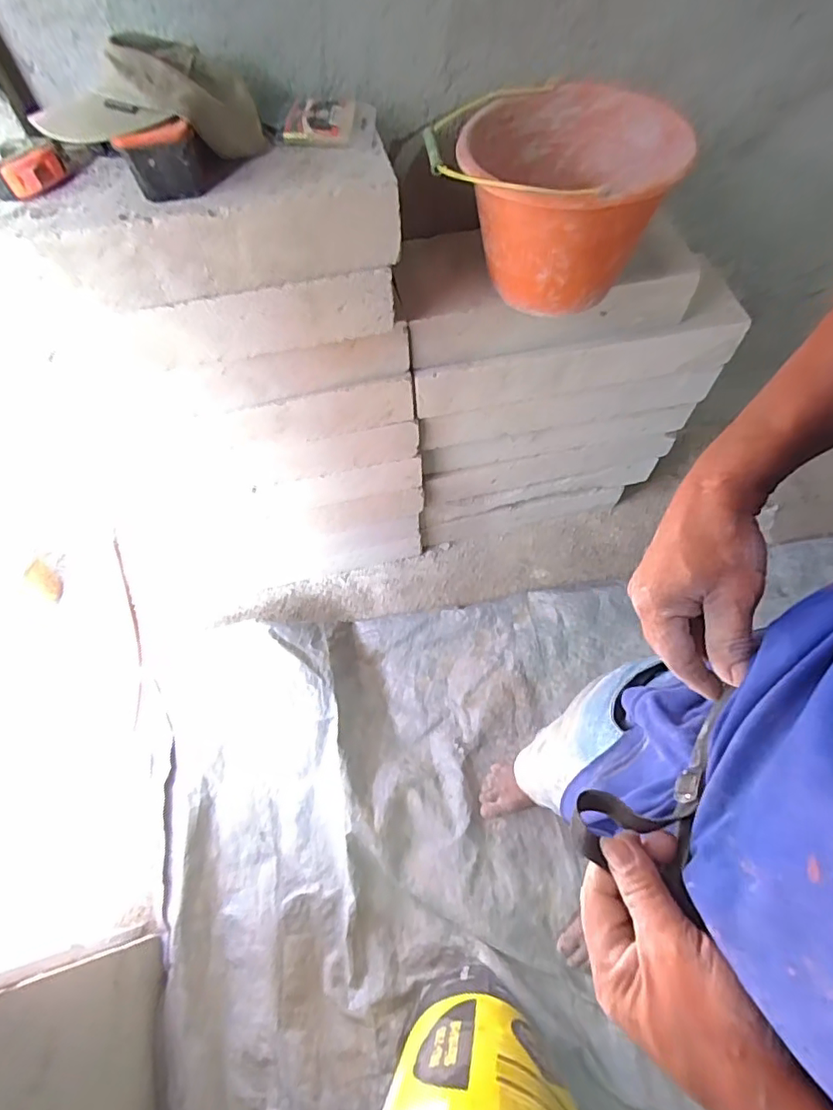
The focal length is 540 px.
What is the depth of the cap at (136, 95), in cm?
58.4
